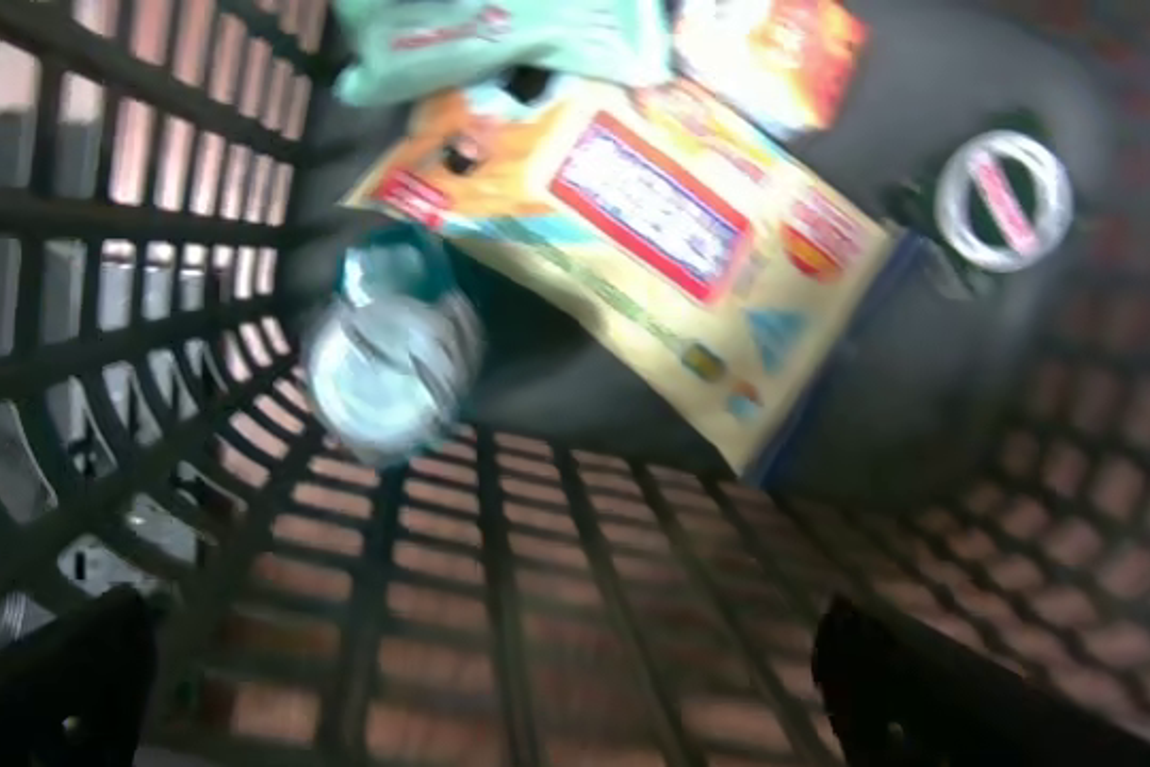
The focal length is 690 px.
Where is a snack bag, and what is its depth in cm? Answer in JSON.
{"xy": [431, 43], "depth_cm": 25.5}
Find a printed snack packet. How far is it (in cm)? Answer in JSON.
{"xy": [639, 209], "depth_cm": 28.0}
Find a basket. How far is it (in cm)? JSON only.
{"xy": [535, 599], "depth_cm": 19.6}
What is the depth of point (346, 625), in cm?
16.3
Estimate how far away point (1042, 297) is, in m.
0.327
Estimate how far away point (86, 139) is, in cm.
15.6
